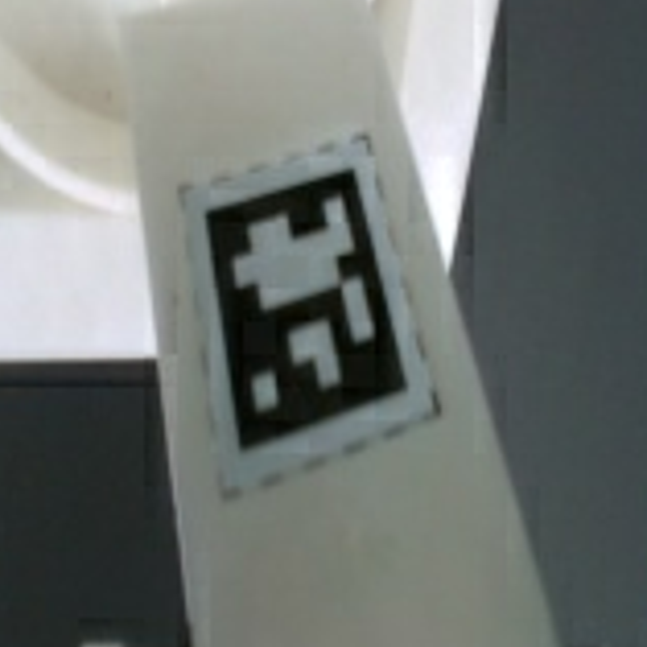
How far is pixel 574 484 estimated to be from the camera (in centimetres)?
24.4

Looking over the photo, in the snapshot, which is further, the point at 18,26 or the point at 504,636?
the point at 18,26

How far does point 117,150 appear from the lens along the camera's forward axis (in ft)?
0.486

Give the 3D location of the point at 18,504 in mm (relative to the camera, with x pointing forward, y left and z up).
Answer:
(187, 88, -29)

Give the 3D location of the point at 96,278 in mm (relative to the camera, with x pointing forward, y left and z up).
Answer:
(140, 49, 5)

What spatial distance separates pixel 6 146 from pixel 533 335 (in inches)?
6.30

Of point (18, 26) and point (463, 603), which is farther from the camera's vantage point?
point (18, 26)

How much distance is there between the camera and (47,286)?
0.138 meters

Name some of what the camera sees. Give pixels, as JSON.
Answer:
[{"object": "white blocky plastic leg", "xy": [311, 348]}]

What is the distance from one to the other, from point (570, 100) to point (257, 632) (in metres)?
0.157

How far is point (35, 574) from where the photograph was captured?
0.195m

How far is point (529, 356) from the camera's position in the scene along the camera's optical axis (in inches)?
8.64

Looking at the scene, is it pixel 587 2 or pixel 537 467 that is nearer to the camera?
pixel 587 2

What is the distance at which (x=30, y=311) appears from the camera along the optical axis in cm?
13.9

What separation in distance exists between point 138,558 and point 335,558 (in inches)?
5.74

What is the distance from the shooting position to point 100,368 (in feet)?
0.590

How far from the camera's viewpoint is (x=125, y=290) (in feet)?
0.468
